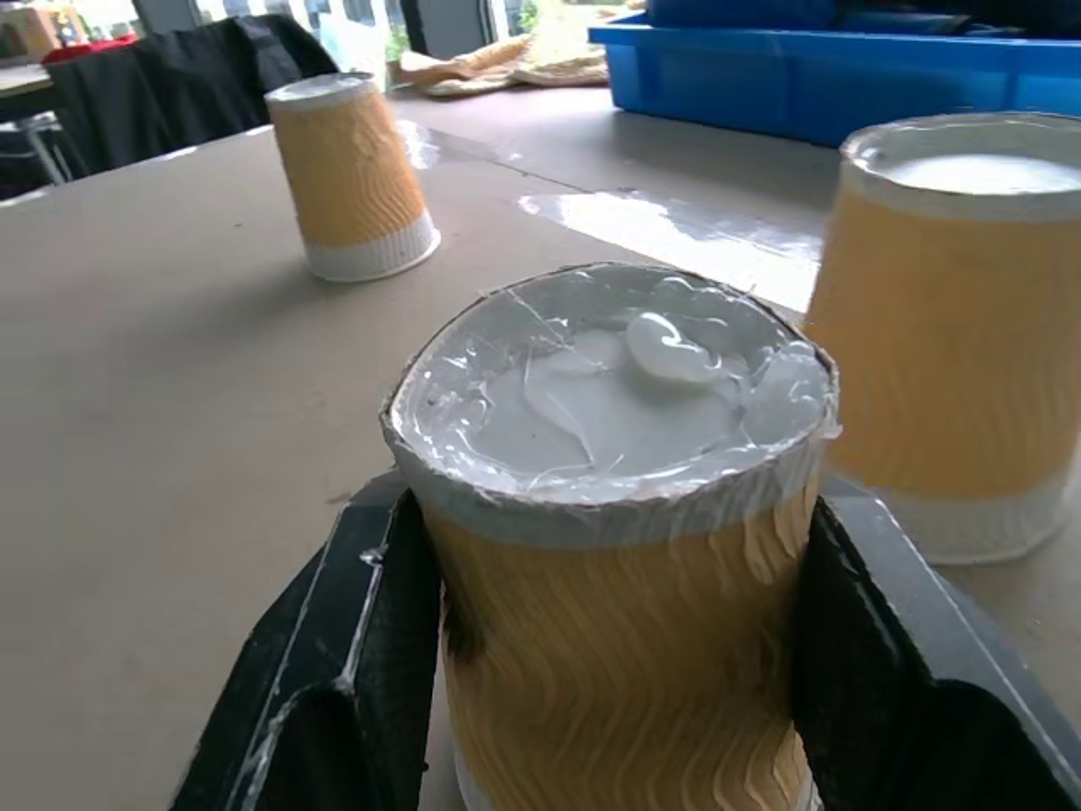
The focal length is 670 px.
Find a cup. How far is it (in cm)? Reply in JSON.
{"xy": [620, 582], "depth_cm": 6.6}
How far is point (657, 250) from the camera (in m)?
0.31
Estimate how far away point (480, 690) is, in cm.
8.2
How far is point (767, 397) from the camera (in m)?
0.07
